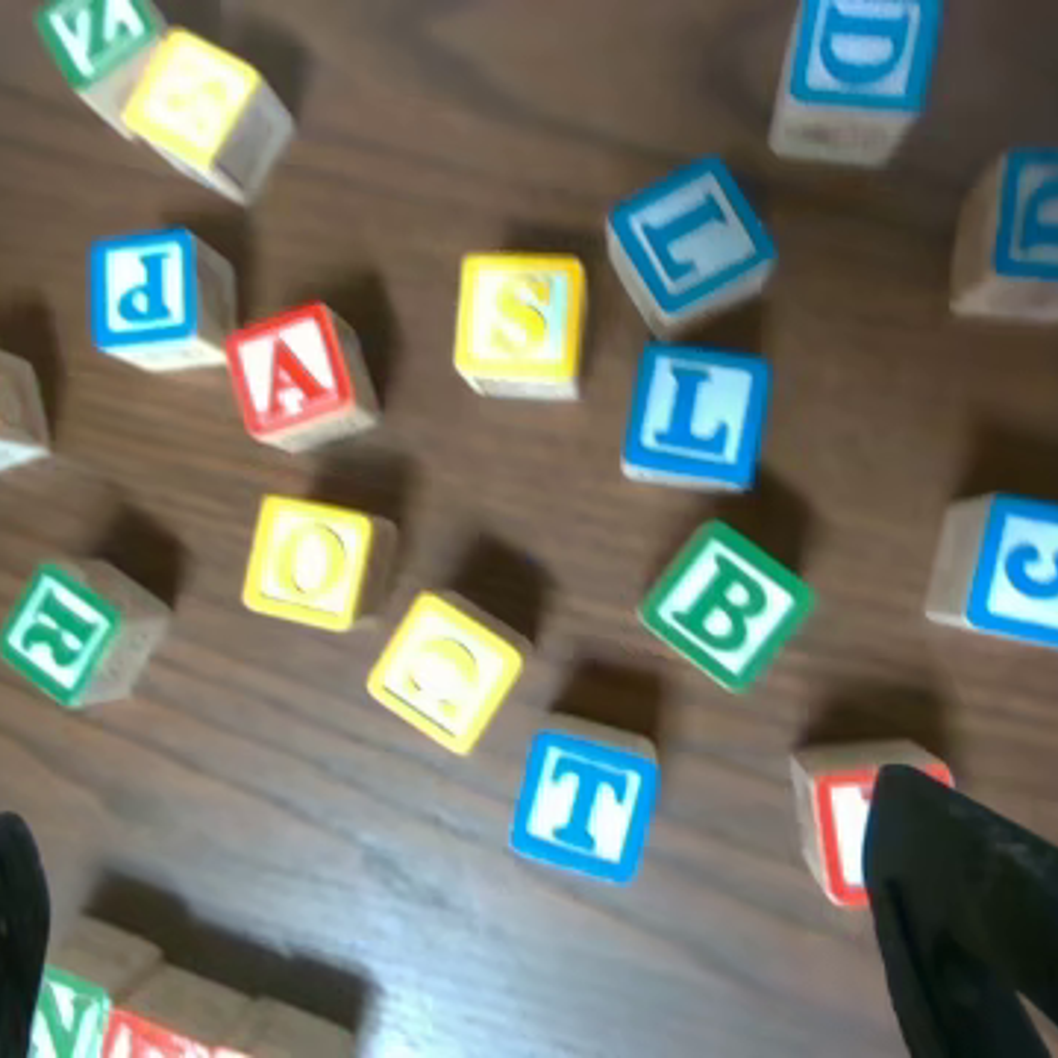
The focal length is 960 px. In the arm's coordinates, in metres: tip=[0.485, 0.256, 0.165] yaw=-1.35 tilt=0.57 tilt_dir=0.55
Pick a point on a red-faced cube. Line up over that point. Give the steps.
Red-faced cube: pixel (298, 368)
Spot straight below the gripper: (540, 730)
Gap right in the image ~ -0.060 m
Gap up in the image ~ 0.091 m
Image right, in the arm's axes = (cos(yaw), sin(yaw)) = (cos(-1.35), sin(-1.35)) = (0.219, -0.976)
Image up, in the arm's axes = (-sin(yaw), cos(yaw)) = (0.976, 0.219)
Move = gap right * image right + gap up * image up = -0.060 * (0.219, -0.976) + 0.091 * (0.976, 0.219) = (0.076, 0.078) m
Goal = tip + move = (0.485, 0.256) + (0.076, 0.078) = (0.561, 0.334) m
Length of the move = sqrt(0.076**2 + 0.078**2) = 0.109 m
Already lined up (within 0.02 m)? 0.109 >= 0.02, so no
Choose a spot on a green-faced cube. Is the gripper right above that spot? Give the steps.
Green-faced cube: pixel (89, 621)
Spot straight below the gripper: (540, 730)
Gap right in the image ~ -0.120 m
Gap up in the image ~ 0.026 m
Image right, in the arm's axes = (cos(yaw), sin(yaw)) = (cos(-1.35), sin(-1.35)) = (0.219, -0.976)
Image up, in the arm's axes = (-sin(yaw), cos(yaw)) = (0.976, 0.219)
Move = gap right * image right + gap up * image up = -0.120 * (0.219, -0.976) + 0.026 * (0.976, 0.219) = (-0.001, 0.123) m
Goal = tip + move = (0.485, 0.256) + (-0.001, 0.123) = (0.484, 0.379) m
Length of the move = sqrt((-0.001)**2 + 0.123**2) = 0.123 m
Lined up (within 0.02 m)? 0.123 >= 0.02, so no
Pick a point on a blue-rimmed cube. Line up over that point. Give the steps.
Blue-rimmed cube: pixel (1030, 583)
Spot straight below the gripper: (540, 730)
Gap right in the image ~ 0.108 m
Gap up in the image ~ 0.035 m
Image right, in the arm's axes = (cos(yaw), sin(yaw)) = (cos(-1.35), sin(-1.35)) = (0.219, -0.976)
Image up, in the arm's axes = (-sin(yaw), cos(yaw)) = (0.976, 0.219)
Move = gap right * image right + gap up * image up = 0.108 * (0.219, -0.976) + 0.035 * (0.976, 0.219) = (0.058, -0.098) m
Goal = tip + move = (0.485, 0.256) + (0.058, -0.098) = (0.543, 0.158) m
Length of the move = sqrt(0.058**2 + (-0.098)**2) = 0.114 m
Already lined up (within 0.02 m)? 0.114 >= 0.02, so no
